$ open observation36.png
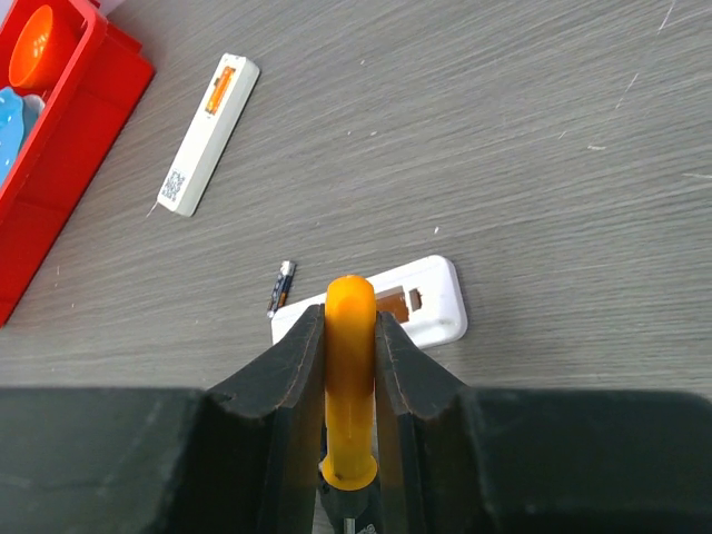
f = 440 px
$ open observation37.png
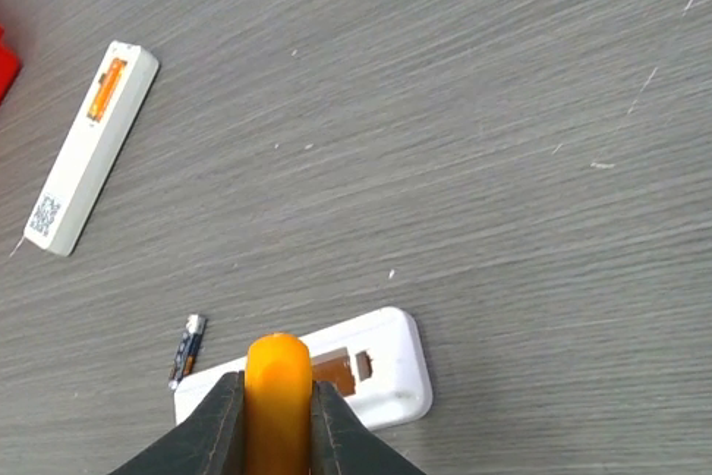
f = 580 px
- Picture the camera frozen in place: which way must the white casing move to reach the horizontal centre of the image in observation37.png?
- Right.
